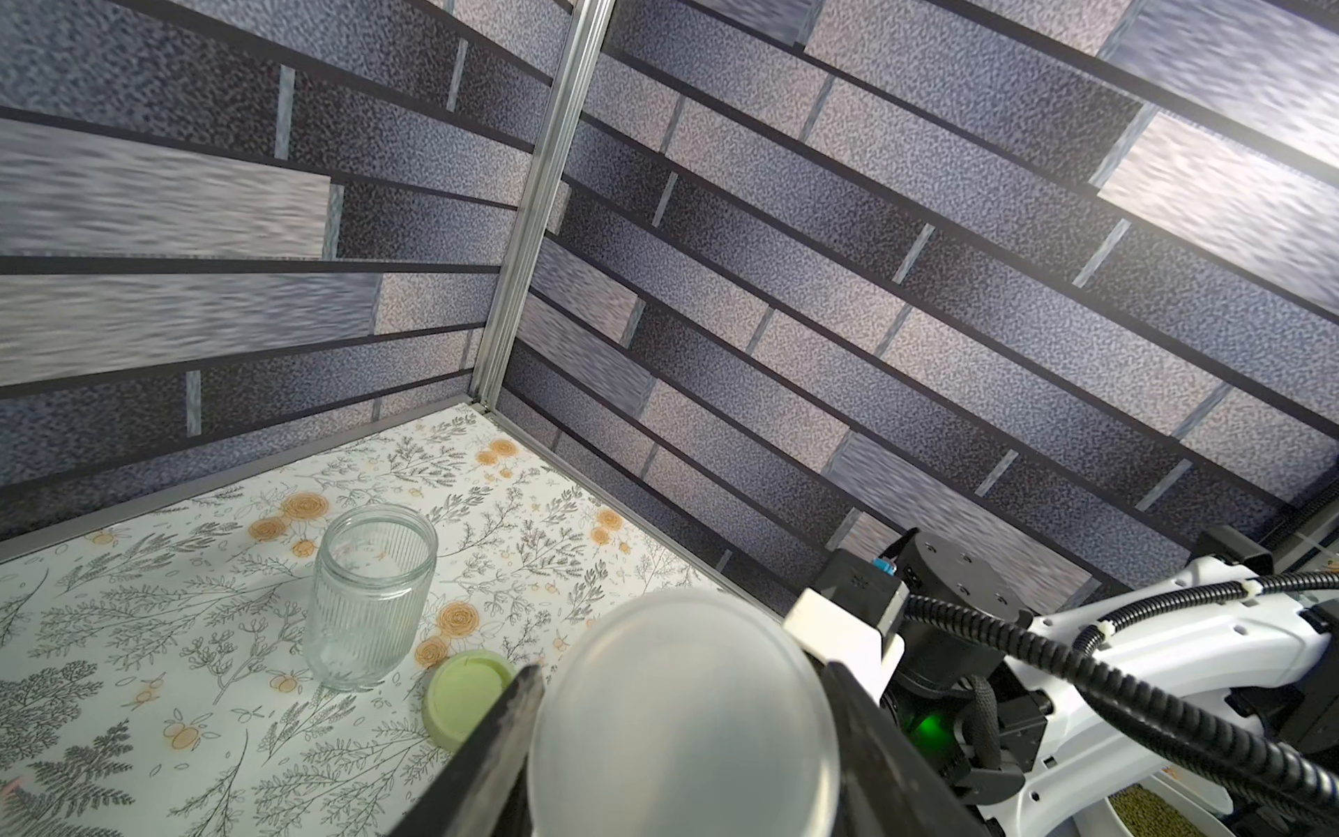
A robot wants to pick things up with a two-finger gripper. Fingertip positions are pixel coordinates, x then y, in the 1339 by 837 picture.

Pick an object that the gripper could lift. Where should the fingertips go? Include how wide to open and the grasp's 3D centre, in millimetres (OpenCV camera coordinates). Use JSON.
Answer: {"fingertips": [[305, 569], [439, 577]], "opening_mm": 90, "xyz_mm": [-234, 115, 366]}

